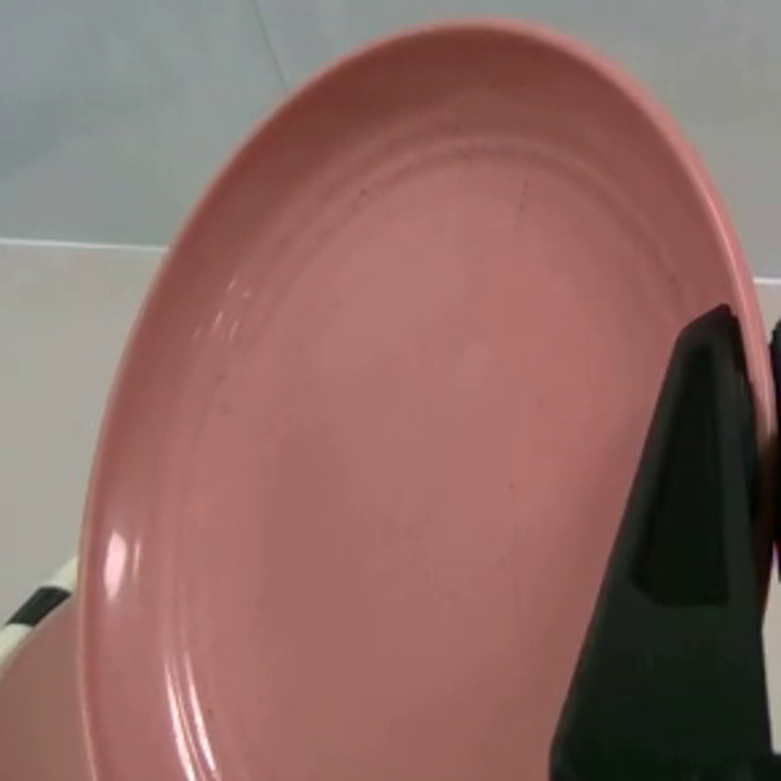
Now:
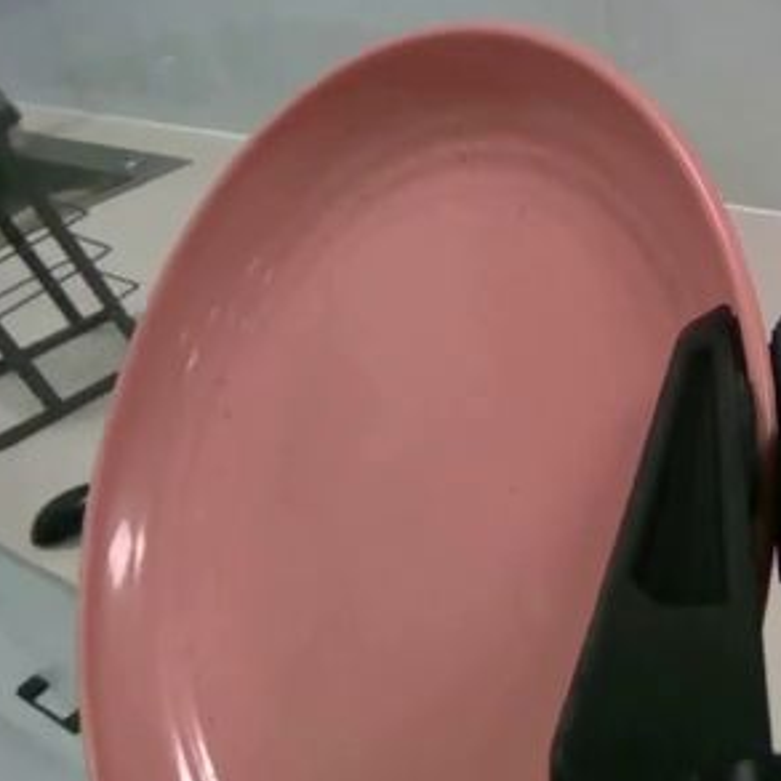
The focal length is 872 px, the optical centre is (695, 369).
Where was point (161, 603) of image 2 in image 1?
moved
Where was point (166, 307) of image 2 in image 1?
moved
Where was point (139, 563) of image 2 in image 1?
moved
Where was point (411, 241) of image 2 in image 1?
moved
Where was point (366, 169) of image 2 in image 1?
moved
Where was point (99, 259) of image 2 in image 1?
out of view
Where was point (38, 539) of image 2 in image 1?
out of view
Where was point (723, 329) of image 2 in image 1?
on the gripper
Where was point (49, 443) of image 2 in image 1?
out of view
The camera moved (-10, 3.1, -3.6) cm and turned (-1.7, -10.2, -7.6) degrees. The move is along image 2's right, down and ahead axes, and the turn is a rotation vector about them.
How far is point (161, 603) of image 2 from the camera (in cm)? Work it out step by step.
In image 1: it moved, so can't triangulate
Depth by eye ≈ 17.7 cm
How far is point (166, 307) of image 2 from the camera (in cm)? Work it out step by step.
In image 1: it moved, so can't triangulate
Depth by eye ≈ 18.1 cm
